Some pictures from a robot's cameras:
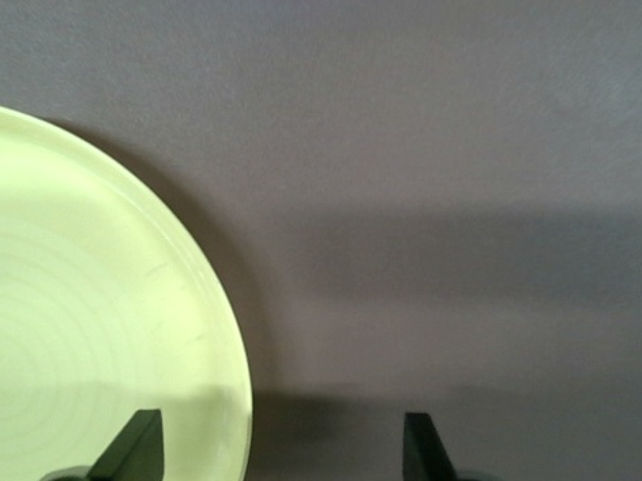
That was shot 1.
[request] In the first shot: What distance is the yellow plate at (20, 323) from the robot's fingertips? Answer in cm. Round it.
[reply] around 9cm
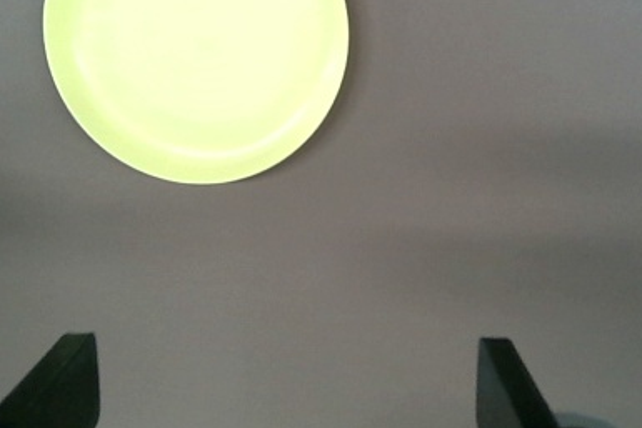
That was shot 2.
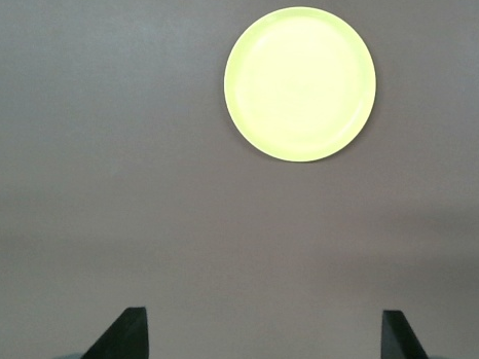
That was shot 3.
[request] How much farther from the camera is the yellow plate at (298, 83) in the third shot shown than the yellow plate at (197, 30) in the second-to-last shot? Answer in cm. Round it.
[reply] 10cm
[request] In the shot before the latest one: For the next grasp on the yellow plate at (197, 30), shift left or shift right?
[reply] left
